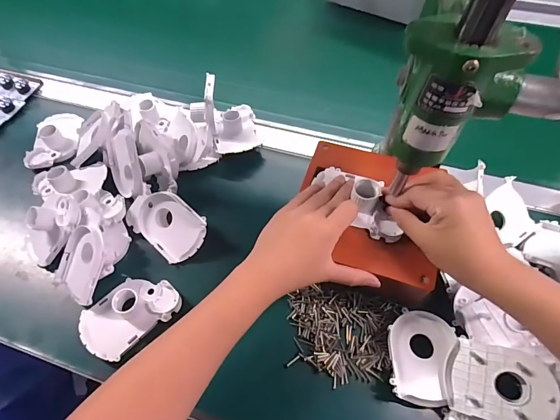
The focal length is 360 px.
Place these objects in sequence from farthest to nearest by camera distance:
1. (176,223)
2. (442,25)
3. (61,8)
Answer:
(61,8) → (176,223) → (442,25)

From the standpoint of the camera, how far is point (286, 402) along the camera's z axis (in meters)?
0.35

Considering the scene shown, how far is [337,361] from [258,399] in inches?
3.45

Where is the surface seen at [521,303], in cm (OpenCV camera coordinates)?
(18.4, 7.2, 28.5)

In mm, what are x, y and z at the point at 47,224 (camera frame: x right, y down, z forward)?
(-267, 16, 394)

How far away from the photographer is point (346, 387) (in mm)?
356

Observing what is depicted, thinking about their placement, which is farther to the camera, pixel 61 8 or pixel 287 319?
pixel 61 8

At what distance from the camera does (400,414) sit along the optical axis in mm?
348

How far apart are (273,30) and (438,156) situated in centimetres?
115.3

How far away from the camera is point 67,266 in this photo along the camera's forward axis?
0.40 meters

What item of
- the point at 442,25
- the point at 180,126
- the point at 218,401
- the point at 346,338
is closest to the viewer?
the point at 442,25

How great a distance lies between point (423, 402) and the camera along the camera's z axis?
33.6 cm

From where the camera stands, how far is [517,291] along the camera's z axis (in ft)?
0.94

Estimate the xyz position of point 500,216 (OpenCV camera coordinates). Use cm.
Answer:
(25.8, 0.7, 43.5)

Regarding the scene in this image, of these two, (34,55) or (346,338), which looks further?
(34,55)

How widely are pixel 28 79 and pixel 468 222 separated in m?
0.68

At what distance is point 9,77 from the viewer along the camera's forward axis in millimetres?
564

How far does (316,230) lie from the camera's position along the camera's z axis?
0.33m

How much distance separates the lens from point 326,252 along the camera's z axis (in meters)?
0.33

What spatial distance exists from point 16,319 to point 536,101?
1.732 ft

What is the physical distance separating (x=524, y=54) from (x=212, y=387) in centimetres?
34.9

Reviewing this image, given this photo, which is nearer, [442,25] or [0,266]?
[442,25]

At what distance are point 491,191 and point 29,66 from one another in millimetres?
1526
